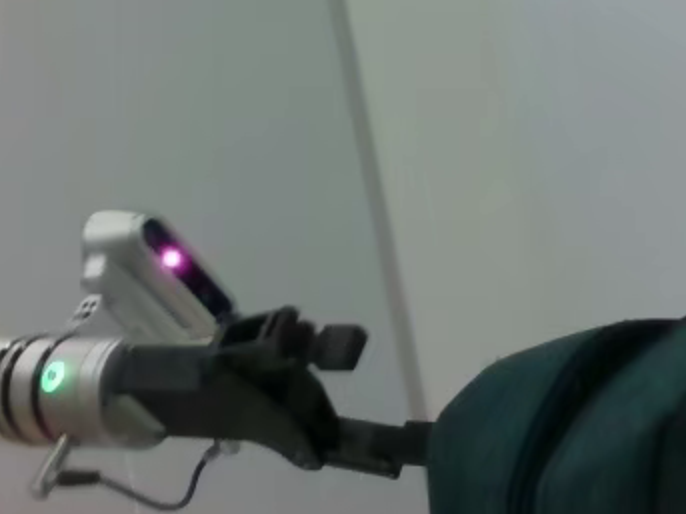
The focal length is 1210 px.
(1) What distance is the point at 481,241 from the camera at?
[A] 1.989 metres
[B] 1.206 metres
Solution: B
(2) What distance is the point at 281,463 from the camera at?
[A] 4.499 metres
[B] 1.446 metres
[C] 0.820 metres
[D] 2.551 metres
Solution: B
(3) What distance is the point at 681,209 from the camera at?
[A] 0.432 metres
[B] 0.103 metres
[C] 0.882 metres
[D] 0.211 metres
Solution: C
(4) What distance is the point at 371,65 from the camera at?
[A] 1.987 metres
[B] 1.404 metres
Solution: B
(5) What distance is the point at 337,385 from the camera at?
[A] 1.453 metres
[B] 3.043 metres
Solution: A
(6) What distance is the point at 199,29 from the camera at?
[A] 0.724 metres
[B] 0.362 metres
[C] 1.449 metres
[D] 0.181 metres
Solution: C
